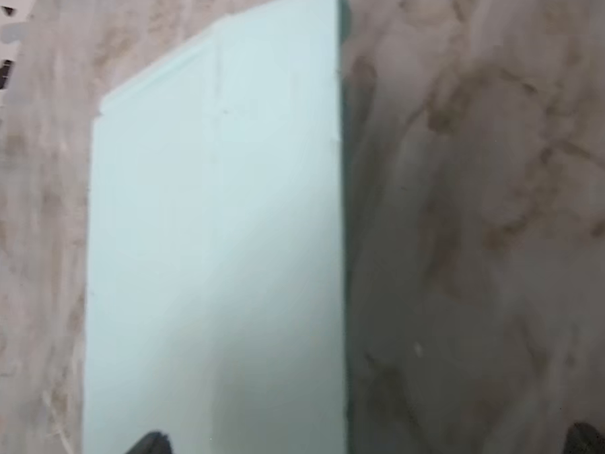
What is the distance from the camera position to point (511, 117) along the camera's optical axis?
103mm

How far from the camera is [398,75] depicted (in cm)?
13.0

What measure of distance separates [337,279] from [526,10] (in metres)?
0.075

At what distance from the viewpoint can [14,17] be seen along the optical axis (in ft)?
1.750

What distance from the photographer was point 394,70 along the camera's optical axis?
0.131 metres

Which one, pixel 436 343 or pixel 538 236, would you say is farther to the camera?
pixel 436 343

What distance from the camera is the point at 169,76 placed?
136 mm

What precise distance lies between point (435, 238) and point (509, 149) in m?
0.030

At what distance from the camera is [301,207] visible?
0.321 feet

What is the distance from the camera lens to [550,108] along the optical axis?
0.096 m

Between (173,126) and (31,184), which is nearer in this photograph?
(173,126)

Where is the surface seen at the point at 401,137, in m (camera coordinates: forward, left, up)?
(0.129, -0.029, 0.024)

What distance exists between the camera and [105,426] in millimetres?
158

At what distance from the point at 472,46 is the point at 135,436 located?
0.140 metres

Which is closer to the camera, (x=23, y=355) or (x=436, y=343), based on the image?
(x=436, y=343)

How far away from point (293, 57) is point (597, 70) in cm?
6.6

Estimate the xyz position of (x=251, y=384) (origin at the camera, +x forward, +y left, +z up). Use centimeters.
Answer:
(10.9, 1.1, -3.4)
